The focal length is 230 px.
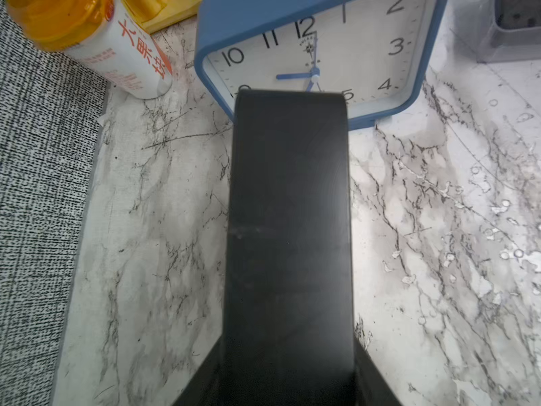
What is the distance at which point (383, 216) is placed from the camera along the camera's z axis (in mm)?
177

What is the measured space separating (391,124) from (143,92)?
0.274m

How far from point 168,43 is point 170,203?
200mm

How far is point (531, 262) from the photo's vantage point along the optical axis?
0.141m

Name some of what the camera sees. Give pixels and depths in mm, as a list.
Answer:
- big blue clock [320,52]: 139 mm
- orange-capped bottle [102,39]: 215 mm
- flat black block [288,228]: 70 mm

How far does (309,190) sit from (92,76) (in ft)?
1.375

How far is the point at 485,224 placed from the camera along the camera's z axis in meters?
0.154

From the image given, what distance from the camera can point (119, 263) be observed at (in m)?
0.254

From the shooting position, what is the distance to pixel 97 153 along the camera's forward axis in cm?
30.6

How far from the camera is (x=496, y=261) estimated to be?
148 mm

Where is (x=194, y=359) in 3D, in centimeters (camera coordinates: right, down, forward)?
(-6.7, 13.0, 20.3)

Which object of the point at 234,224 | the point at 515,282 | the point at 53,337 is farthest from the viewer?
the point at 53,337

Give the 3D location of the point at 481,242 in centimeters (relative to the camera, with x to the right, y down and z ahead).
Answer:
(15.1, 2.6, 15.3)

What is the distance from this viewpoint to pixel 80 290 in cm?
26.7

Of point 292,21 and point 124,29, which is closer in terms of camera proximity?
point 292,21

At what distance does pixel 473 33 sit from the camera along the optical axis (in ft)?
0.605

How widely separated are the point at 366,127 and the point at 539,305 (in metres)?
0.165

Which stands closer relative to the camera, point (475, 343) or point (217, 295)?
point (475, 343)
